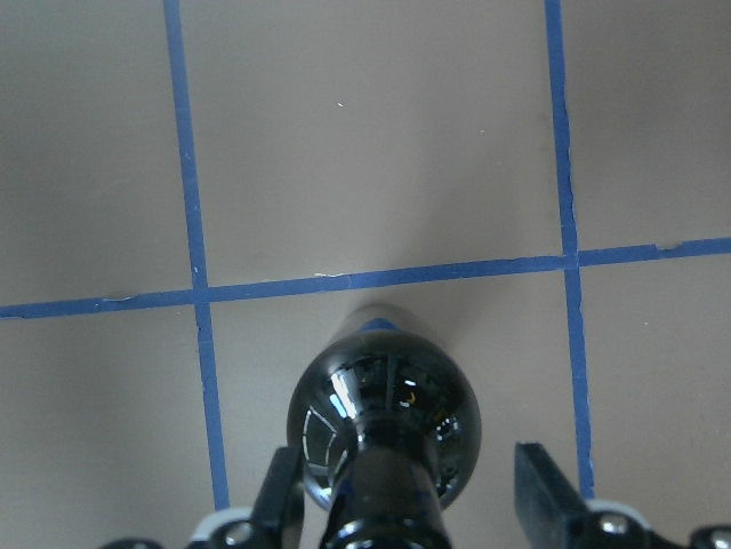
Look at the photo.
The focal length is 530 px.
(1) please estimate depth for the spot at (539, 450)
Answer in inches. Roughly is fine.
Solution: about 6 inches
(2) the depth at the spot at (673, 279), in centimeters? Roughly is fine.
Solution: about 34 centimeters
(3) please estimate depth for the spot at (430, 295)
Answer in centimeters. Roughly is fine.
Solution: about 34 centimeters
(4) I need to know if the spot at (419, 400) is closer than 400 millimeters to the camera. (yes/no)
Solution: yes
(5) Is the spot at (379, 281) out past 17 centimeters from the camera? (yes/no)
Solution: yes
